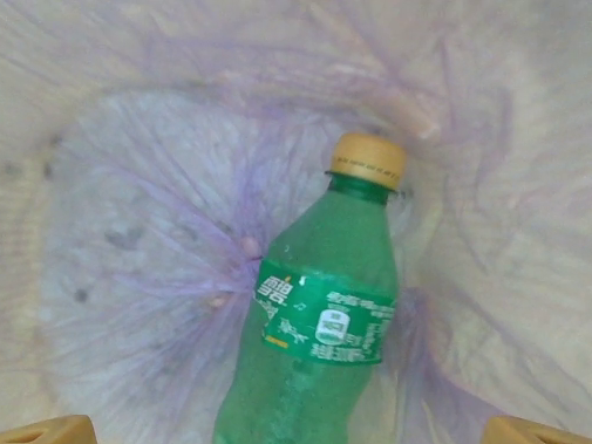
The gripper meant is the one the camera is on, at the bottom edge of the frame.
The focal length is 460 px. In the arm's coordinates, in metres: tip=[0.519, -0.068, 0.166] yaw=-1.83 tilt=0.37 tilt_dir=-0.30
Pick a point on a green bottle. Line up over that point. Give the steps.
Green bottle: pixel (312, 368)
Spot straight below the gripper: (286, 342)
Gap right in the picture ~ 0.010 m
Gap up in the picture ~ -0.009 m
Picture right, in the arm's axes = (cos(yaw), sin(yaw)) = (cos(-1.83), sin(-1.83)) = (-0.256, -0.967)
Picture up, in the arm's axes = (-sin(yaw), cos(yaw)) = (0.967, -0.256)
Move = gap right * picture right + gap up * picture up = 0.010 * (-0.256, -0.967) + (-0.009) * (0.967, -0.256) = (-0.011, -0.007) m
Target = tip + move = (0.519, -0.068) + (-0.011, -0.007) = (0.508, -0.075) m
Length of the move = sqrt((-0.011)**2 + (-0.007)**2) = 0.013 m
Already lined up (within 0.02 m)? 0.013 < 0.02, so yes
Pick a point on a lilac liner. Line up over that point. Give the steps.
Lilac liner: pixel (126, 281)
Spot straight below the gripper: (286, 342)
Gap right in the picture ~ -0.082 m
Gap up in the picture ~ 0.014 m
Picture right, in the arm's axes = (cos(yaw), sin(yaw)) = (cos(-1.83), sin(-1.83)) = (-0.256, -0.967)
Picture up, in the arm's axes = (-sin(yaw), cos(yaw)) = (0.967, -0.256)
Move = gap right * picture right + gap up * picture up = -0.082 * (-0.256, -0.967) + 0.014 * (0.967, -0.256) = (0.035, 0.076) m
Target = tip + move = (0.519, -0.068) + (0.035, 0.076) = (0.554, 0.008) m
Length of the move = sqrt(0.035**2 + 0.076**2) = 0.084 m
Already lined up (within 0.02 m)? 0.084 >= 0.02, so no
